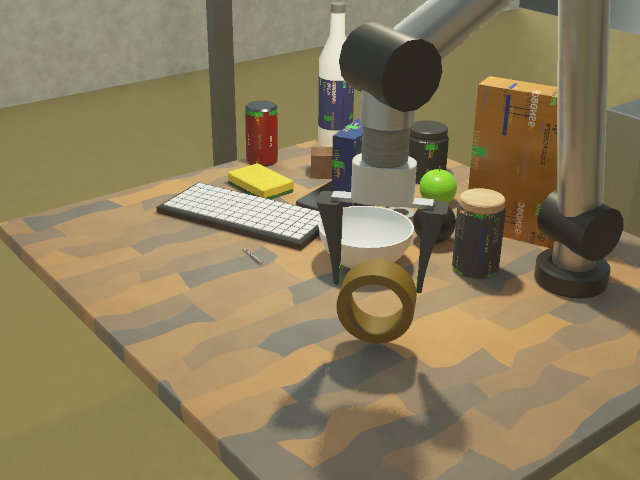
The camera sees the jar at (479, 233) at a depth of 1.34 m.
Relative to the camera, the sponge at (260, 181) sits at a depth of 1.65 m.
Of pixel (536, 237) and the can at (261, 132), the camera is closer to pixel (536, 237).
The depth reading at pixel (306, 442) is 1.02 m.
